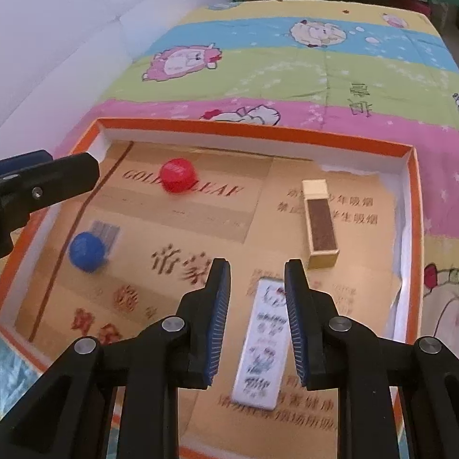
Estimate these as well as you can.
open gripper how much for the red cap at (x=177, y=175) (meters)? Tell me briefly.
Approximately 0.032 metres.
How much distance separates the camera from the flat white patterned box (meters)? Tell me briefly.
Roughly 0.151 metres.
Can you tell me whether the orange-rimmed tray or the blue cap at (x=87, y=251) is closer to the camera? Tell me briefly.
The blue cap is in front.
